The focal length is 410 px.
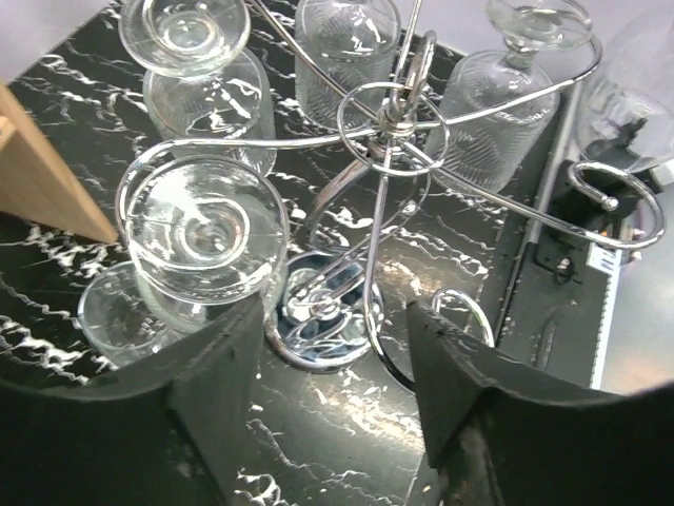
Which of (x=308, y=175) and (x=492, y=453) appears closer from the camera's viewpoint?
(x=492, y=453)

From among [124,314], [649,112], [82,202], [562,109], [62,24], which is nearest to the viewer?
[124,314]

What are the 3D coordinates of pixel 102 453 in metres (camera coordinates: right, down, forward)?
(-0.031, 0.026, 0.053)

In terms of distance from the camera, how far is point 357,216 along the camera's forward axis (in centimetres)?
55.0

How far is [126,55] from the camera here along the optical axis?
616mm

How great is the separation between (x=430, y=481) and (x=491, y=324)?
20.0 cm

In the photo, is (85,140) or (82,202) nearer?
(82,202)

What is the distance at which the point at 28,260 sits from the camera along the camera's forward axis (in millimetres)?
470

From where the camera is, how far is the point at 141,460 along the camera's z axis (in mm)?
60

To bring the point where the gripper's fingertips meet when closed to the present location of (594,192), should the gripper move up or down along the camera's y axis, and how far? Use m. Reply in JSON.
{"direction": "up", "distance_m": 0.096}

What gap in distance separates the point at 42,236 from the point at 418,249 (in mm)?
462

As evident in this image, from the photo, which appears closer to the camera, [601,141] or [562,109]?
[601,141]

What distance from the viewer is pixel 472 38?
2.428ft

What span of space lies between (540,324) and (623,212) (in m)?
0.168

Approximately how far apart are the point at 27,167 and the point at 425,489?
493 millimetres

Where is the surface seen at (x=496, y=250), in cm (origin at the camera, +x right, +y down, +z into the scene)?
(21.7, -0.9, 56.2)

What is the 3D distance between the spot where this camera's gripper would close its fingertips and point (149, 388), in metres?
0.087

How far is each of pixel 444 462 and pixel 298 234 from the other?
444mm

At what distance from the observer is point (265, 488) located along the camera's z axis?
40.7 centimetres

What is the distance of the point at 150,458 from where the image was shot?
2.42 inches

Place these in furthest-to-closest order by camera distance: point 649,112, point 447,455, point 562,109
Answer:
point 562,109
point 649,112
point 447,455

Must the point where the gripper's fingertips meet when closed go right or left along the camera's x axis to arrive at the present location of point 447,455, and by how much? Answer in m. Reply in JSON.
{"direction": "right", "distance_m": 0.027}

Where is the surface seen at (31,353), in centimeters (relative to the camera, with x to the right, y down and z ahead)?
(-32.5, 10.2, 43.0)

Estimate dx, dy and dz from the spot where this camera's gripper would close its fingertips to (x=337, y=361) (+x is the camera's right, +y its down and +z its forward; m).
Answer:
(0.001, 0.096, 0.308)

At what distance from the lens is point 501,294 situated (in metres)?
0.537

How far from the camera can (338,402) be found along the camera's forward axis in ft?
1.475

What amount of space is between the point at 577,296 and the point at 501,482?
0.551 meters
